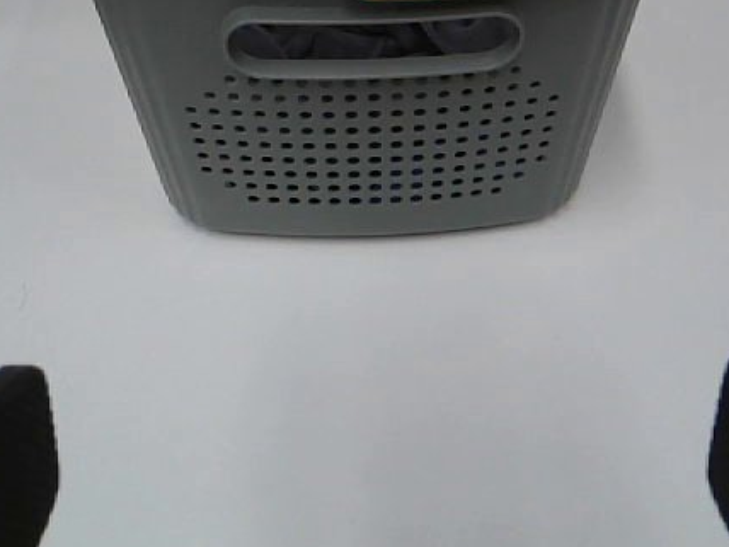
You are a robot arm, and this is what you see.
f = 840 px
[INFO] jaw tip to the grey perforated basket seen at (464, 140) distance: 0.282 metres
